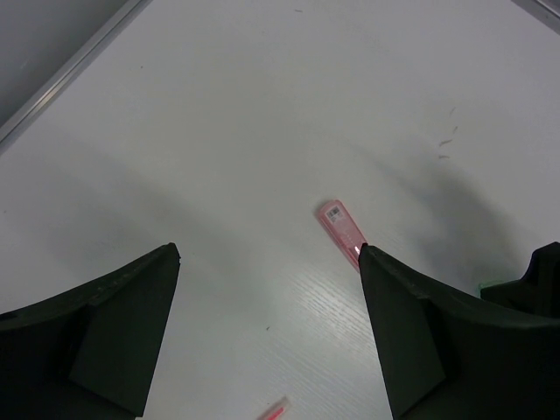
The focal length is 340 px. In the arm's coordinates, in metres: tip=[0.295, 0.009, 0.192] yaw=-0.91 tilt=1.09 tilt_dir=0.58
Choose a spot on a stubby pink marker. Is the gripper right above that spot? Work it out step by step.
Stubby pink marker: pixel (333, 214)
Going straight down, the gripper lands at: (246, 271)
Error right in the image ≈ 0.084 m
Error up in the image ≈ 0.054 m
Image right, in the arm's axes = (cos(yaw), sin(yaw)) = (cos(-0.91), sin(-0.91)) = (0.614, -0.790)
Image up, in the arm's axes = (-sin(yaw), cos(yaw)) = (0.790, 0.614)
Move = error right × image right + error up × image up = 0.084 × (0.614, -0.790) + 0.054 × (0.790, 0.614) = (0.094, -0.033) m
Target = tip + move = (0.295, 0.009) + (0.094, -0.033) = (0.389, -0.024) m
Length of the move = √(0.094² + (-0.033)²) = 0.100 m
Lined up (within 0.02 m)? 0.100 ≥ 0.02, so no
